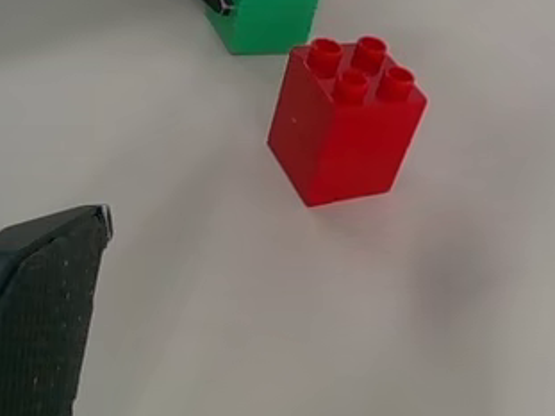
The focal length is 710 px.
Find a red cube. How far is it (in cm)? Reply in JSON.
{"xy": [350, 106], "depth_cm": 19.1}
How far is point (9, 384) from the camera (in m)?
0.068
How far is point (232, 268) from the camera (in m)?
0.184
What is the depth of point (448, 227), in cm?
21.6
